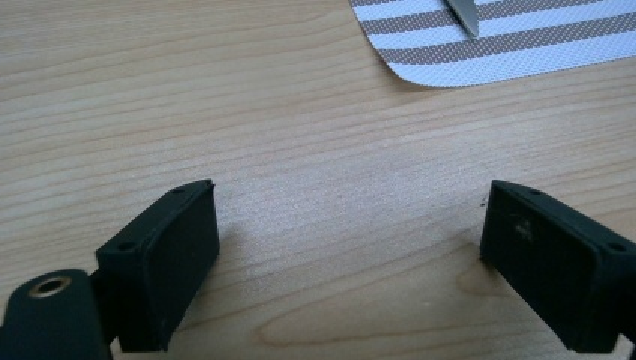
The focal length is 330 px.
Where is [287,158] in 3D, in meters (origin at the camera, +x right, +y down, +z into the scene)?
(-0.011, -0.008, 0.116)

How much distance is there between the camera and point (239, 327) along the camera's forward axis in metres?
0.09

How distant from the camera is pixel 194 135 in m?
0.12

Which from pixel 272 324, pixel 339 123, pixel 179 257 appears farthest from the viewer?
pixel 339 123

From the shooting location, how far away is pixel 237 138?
0.12 metres

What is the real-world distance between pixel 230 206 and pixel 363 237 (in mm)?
45

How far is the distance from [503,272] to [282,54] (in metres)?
0.12

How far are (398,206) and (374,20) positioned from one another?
0.304ft

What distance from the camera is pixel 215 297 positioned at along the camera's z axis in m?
0.09

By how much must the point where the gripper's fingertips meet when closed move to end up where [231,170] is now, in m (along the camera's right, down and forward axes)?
(-0.040, -0.010, 0.001)

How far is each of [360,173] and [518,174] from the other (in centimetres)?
5.6

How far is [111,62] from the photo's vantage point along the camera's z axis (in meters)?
0.14

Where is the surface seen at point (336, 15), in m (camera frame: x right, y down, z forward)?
(0.009, -0.077, 0.152)

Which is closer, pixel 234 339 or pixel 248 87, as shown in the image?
pixel 234 339

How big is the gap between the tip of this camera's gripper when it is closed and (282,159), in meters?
0.03

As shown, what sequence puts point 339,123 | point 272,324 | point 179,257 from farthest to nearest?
point 339,123
point 272,324
point 179,257

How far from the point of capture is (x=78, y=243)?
101mm

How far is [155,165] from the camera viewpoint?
0.11 m

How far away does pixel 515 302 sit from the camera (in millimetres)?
95

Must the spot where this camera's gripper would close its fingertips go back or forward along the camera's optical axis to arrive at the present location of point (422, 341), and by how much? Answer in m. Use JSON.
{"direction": "back", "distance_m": 0.023}

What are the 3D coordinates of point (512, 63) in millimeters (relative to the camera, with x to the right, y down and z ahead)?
(84, -50, 139)

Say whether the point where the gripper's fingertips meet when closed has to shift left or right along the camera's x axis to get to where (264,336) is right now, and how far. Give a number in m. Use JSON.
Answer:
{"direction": "left", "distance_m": 0.025}

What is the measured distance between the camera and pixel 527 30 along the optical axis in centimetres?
14.8

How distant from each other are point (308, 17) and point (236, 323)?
0.436 feet

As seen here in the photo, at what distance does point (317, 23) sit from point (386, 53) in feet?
0.12

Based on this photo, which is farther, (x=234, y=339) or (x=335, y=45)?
(x=335, y=45)

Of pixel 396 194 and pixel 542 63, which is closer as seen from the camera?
pixel 396 194
